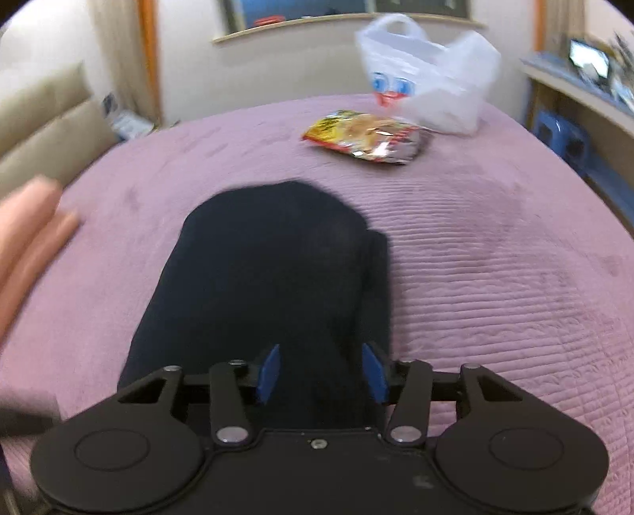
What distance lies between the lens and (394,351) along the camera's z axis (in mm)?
280

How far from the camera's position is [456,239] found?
1.267 ft

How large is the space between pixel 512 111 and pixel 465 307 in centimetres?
185.0

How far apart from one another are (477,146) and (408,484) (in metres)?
0.755

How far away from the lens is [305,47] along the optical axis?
1414mm

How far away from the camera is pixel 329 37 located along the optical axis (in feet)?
4.467

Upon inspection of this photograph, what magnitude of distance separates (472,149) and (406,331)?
528 millimetres

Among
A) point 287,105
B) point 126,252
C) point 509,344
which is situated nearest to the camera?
point 509,344

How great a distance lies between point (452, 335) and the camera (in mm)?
281

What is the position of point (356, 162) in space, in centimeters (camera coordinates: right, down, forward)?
(8.0, -19.6, 58.5)

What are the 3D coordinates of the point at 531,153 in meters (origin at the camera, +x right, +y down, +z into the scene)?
(0.552, -0.281, 0.583)

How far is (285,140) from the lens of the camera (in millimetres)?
749

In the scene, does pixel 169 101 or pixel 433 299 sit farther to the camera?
pixel 169 101

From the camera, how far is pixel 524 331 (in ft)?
0.867

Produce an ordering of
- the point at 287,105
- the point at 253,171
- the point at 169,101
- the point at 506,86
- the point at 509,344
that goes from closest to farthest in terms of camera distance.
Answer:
the point at 509,344
the point at 253,171
the point at 287,105
the point at 506,86
the point at 169,101

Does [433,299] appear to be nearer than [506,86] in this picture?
Yes

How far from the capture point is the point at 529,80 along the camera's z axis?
1.212 meters

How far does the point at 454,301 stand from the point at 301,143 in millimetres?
558

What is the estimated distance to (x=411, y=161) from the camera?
22.37 inches

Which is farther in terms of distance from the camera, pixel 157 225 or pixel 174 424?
pixel 157 225

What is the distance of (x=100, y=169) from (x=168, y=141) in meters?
0.394

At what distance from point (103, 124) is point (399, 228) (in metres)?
1.687

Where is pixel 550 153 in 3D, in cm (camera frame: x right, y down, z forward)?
(64.9, -30.7, 59.5)
